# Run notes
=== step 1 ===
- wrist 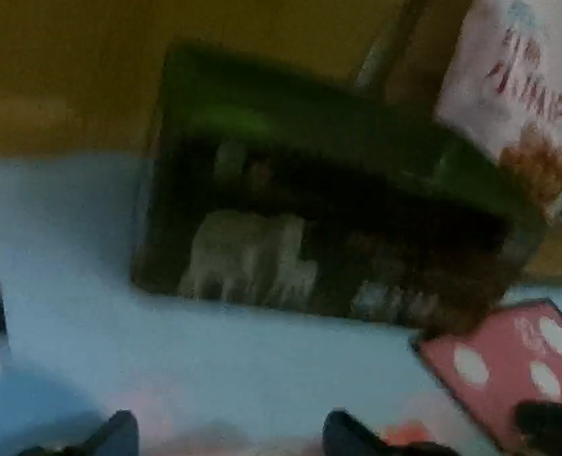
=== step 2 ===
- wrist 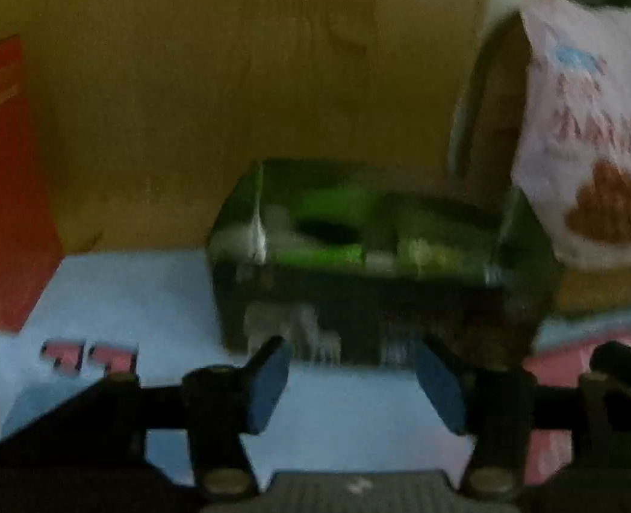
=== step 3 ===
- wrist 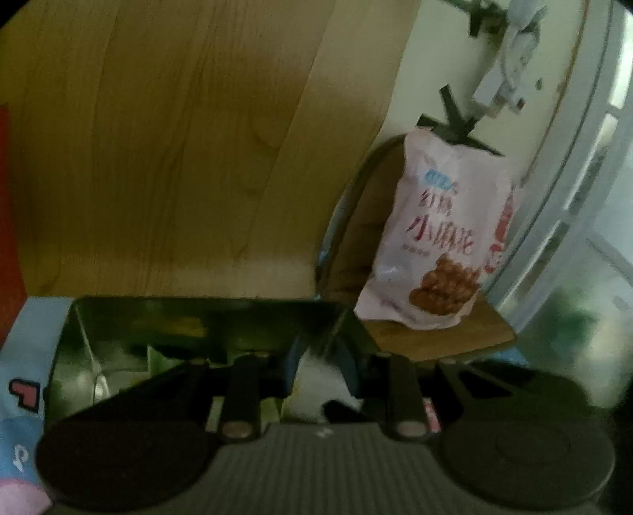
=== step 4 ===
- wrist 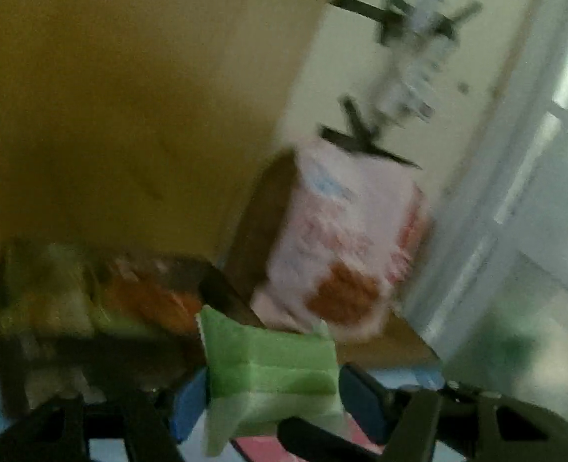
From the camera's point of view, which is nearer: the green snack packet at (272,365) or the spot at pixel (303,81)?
The green snack packet at (272,365).
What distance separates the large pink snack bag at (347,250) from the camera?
439mm.
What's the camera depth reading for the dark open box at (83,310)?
213mm.
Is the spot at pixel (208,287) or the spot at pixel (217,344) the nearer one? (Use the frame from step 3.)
The spot at pixel (217,344).
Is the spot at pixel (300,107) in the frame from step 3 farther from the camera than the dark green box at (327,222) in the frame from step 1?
Yes.
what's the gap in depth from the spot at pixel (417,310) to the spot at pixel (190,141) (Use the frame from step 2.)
102mm.
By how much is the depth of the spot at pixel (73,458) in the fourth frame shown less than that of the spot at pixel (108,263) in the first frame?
162mm.
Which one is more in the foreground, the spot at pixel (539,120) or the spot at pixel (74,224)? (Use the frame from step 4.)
The spot at pixel (74,224).
